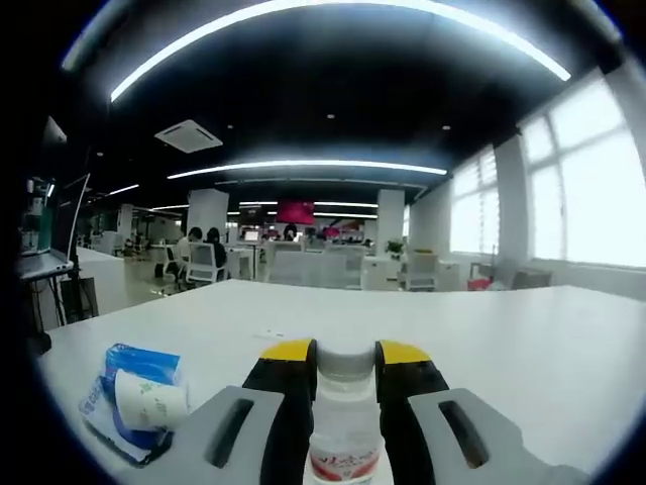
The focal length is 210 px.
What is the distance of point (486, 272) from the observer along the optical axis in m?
2.29

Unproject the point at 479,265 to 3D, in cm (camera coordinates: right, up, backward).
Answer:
(182.7, -25.2, -246.7)

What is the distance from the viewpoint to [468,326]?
53.5cm

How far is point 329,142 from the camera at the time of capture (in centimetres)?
343.3

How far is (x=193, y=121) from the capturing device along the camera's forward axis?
2.04 meters

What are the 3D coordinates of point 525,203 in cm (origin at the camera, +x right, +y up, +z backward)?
(219.1, 51.8, -186.4)

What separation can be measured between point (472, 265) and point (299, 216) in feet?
9.01

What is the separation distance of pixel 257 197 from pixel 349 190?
97.00 inches

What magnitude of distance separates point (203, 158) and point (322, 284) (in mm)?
4067

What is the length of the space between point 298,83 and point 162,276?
13.979ft

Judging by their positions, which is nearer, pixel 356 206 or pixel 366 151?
pixel 366 151

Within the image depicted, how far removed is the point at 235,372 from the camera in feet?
0.95

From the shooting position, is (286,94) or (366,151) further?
(366,151)

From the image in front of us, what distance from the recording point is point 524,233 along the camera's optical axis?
1910 mm

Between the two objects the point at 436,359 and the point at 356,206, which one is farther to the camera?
the point at 356,206

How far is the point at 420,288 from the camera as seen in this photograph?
3.04 meters

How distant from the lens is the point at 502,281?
185.5 centimetres
